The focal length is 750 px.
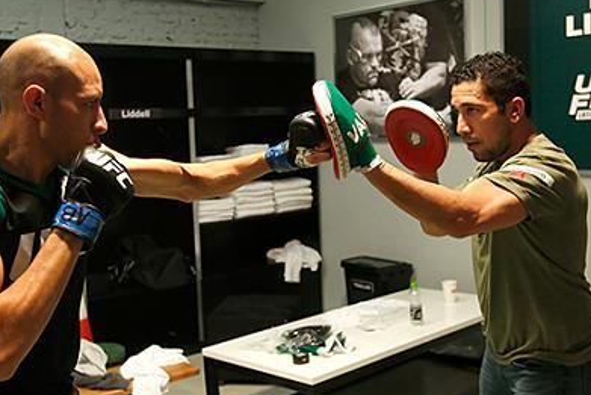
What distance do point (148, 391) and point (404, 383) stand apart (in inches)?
56.6

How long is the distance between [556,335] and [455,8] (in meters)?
2.85

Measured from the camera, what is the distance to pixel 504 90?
202 centimetres

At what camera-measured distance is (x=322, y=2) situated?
17.1 ft

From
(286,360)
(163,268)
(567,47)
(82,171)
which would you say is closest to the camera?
(82,171)

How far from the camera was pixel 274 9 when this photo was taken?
5.64 m

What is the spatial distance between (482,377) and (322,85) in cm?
100

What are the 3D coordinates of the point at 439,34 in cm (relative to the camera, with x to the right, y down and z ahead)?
(86, -97, 445)

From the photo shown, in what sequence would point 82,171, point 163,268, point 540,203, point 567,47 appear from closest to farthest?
point 82,171, point 540,203, point 567,47, point 163,268

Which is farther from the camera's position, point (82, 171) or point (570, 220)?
point (570, 220)

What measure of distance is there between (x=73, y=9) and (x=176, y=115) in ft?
3.55

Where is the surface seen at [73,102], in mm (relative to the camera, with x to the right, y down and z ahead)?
(-470, -201, 1602)

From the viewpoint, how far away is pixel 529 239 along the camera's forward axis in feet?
6.30

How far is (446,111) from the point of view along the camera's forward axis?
14.7 ft

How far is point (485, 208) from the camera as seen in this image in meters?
1.75

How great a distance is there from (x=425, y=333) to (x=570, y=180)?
5.60 feet

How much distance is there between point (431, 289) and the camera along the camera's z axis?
4.48 meters

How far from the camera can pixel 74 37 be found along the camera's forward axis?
4.86m

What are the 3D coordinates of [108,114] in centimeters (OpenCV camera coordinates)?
(-104, -46, 420)

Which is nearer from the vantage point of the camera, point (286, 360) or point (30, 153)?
point (30, 153)

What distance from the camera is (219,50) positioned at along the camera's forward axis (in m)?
4.71

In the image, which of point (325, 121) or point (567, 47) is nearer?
point (325, 121)

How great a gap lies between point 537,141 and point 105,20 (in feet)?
12.1
